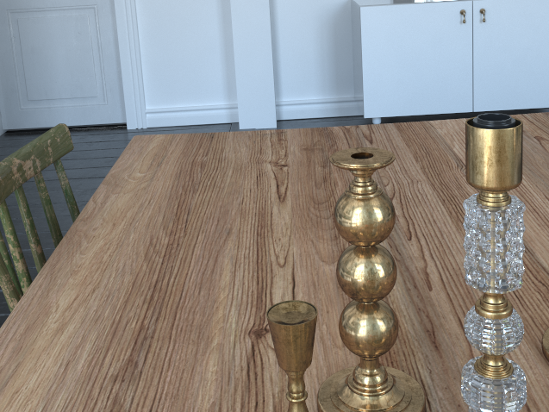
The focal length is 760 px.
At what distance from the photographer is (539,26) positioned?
3955mm

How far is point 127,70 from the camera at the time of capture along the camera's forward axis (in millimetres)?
4574

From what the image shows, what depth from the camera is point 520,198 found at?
3.99 feet

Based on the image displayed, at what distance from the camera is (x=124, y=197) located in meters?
1.33

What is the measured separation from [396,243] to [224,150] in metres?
0.58

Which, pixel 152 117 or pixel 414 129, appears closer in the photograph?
pixel 414 129

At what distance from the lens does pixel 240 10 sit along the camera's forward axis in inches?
169

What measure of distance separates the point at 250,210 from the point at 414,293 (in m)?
0.37

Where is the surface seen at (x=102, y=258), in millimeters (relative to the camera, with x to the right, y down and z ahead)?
(-240, 71, 1093)

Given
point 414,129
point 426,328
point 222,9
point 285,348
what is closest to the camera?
point 285,348

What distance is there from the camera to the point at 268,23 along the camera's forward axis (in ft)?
14.1

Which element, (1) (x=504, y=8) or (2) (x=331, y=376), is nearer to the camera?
(2) (x=331, y=376)

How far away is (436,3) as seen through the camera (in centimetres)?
391

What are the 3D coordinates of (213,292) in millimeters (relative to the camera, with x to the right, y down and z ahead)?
(-76, 107, 979)

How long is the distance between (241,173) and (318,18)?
10.7 feet

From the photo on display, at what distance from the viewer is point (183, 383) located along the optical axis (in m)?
0.80

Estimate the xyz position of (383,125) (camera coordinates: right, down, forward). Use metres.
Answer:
(0.24, -0.18, 1.69)

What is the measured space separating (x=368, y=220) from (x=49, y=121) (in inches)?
174

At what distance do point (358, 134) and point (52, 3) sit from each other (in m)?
3.43

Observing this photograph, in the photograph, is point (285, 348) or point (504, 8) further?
point (504, 8)

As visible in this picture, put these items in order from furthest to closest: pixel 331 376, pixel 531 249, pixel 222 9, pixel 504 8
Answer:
pixel 222 9 → pixel 504 8 → pixel 531 249 → pixel 331 376

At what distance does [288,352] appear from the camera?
630 mm

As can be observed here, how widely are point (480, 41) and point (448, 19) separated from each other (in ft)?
0.70
